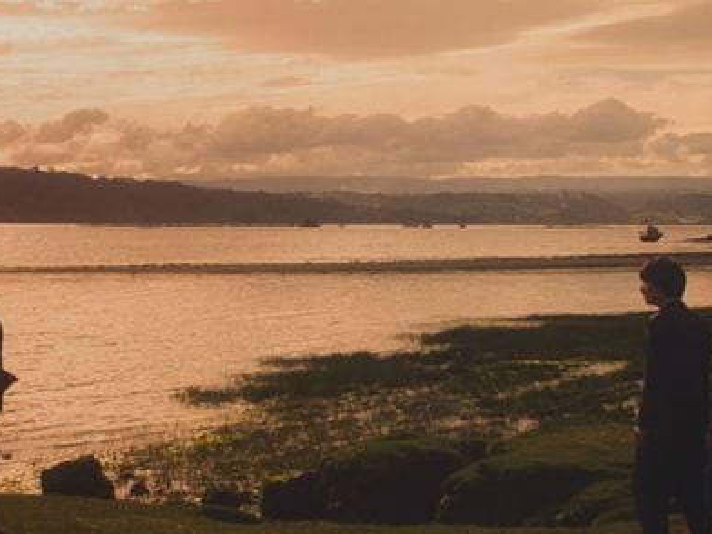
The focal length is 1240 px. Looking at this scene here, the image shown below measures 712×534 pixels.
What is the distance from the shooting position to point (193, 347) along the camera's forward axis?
2369 inches

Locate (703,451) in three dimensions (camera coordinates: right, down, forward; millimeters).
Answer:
(3357, 1785, 12478)

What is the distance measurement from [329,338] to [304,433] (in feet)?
101

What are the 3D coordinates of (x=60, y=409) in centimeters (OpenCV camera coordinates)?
(-951, 462, 3966)

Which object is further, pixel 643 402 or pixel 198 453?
pixel 198 453

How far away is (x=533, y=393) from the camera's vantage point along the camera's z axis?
135ft

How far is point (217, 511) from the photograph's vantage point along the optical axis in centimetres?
1627

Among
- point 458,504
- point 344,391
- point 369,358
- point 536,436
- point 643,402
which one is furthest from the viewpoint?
point 369,358

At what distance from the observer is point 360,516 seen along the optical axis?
19.5m

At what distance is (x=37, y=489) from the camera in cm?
2635

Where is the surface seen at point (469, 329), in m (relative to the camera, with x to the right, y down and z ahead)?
(5.89, 3.27, 65.96)

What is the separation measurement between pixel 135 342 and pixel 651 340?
52.2 metres

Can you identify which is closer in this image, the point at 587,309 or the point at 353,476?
the point at 353,476

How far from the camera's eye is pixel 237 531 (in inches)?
569

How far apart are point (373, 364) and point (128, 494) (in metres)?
26.3

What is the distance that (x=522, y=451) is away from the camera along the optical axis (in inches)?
790

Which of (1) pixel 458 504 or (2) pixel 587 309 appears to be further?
(2) pixel 587 309

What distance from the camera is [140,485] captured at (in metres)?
25.7

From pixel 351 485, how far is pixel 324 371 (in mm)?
29496

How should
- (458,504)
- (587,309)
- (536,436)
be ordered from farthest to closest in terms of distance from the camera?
(587,309), (536,436), (458,504)

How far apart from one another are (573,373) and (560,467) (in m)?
28.4

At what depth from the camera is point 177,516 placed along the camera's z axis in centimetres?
1523

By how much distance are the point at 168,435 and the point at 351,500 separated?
1564 centimetres
